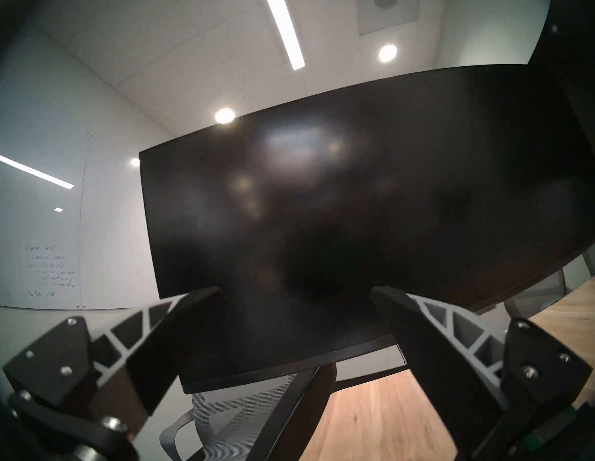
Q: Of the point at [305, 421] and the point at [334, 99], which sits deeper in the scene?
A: point at [334, 99]
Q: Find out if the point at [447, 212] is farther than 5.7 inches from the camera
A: yep
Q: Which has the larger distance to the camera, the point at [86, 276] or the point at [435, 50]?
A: point at [435, 50]
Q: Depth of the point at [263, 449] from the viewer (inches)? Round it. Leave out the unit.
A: 10
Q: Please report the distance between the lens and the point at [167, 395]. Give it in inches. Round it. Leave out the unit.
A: 56
